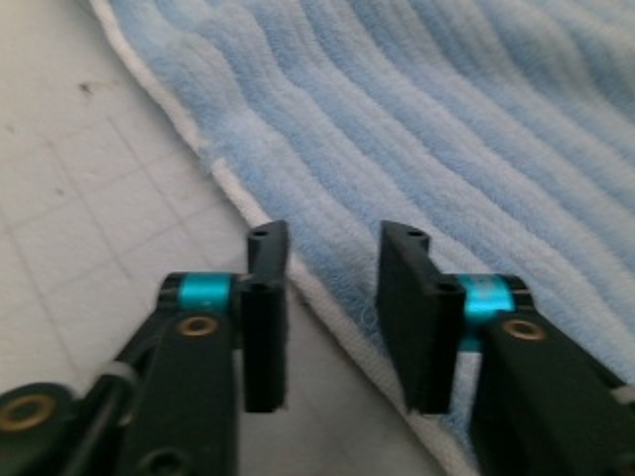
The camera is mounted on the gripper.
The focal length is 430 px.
The estimated depth of the point at (572, 191) from the camera is 13.9 centimeters.
Looking at the point at (74, 413) and the white hem at pixel (322, 298), what sits nearer the lens is the point at (74, 413).
Straight-line distance, the white hem at pixel (322, 298) to the point at (423, 340): 4.0 centimeters.
The distance from the camera to the point at (374, 357) is 10.5 centimeters.
